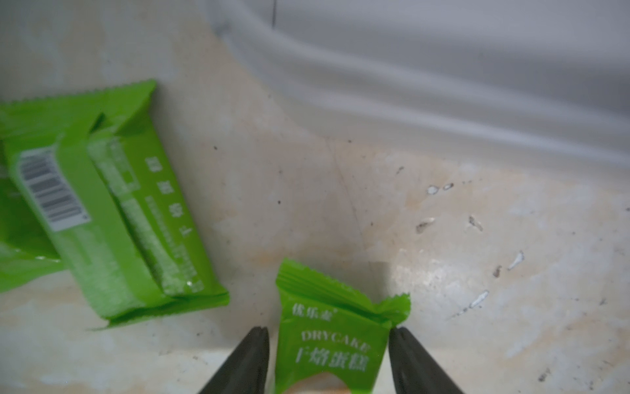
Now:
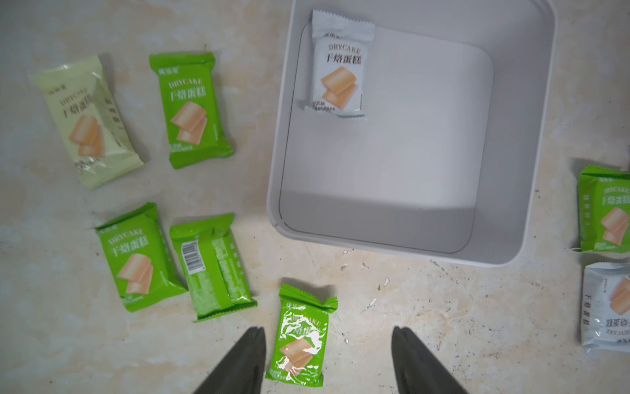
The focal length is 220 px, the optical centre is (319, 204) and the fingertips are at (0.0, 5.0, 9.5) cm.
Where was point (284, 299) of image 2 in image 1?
[288, 294]
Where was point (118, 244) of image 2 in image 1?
out of view
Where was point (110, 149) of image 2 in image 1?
out of view
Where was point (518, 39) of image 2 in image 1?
out of view
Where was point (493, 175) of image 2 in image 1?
out of view
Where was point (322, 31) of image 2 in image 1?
out of view
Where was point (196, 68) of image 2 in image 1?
out of view
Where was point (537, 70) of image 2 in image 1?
out of view
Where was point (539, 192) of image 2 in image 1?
out of view
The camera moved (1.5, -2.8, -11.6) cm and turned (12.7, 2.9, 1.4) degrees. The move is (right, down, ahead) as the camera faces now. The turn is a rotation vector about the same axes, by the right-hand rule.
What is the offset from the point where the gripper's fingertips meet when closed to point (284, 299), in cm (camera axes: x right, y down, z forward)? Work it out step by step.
Match in image 1: (288, 294)
Lens distortion: small
With the camera's turn undone = (288, 294) rotated by (-12.7, -2.9, -1.4) degrees = (275, 360)
Parallax in y = 360 - 299 = 61 px
Pixels from centre = 360 - 204 = 156 px
Depth = (focal length · move down - pixels from centre · move ahead) / parallax = (220 · (-2.8) - 156 · (-11.6)) / 61 = (-616 - (-1809.6)) / 61 = 1193.6 / 61 = 19.6 cm
Right of the camera ≈ -3.1 cm
Down from the camera ≈ 7.9 cm
From the fingertips = (right, down, depth) - fingertips = (-3.1, 7.9, 19.6) - (0.0, 5.0, 9.5) = (-3.1, 2.9, 10.1) cm
Between the fingers? no
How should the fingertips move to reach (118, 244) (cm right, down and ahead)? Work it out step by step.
Match in image 1: out of view, so can't triangulate
Depth ≈ 18.0 cm
Right of the camera ≈ -16.5 cm
Down from the camera ≈ 3.0 cm
From the fingertips = (right, down, depth) - fingertips = (-16.5, 3.0, 18.0) - (0.0, 5.0, 9.5) = (-16.5, -2.0, 8.5) cm
Between the fingers? no
